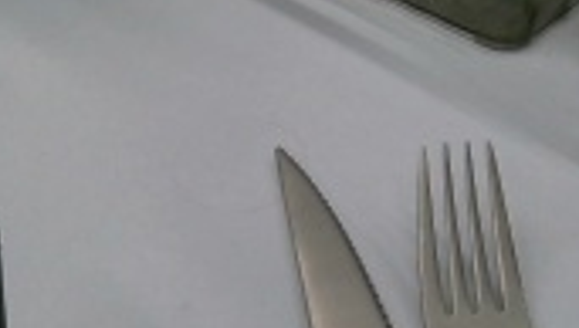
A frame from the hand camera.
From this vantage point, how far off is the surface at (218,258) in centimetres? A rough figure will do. Approximately 19cm.
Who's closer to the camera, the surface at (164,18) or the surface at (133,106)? The surface at (133,106).
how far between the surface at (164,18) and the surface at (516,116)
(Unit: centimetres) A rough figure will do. Approximately 13cm.
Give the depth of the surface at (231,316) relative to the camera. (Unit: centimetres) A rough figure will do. Approximately 18cm.
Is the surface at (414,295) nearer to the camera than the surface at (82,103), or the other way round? The surface at (414,295).
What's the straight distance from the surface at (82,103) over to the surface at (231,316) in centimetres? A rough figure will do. Approximately 10cm.
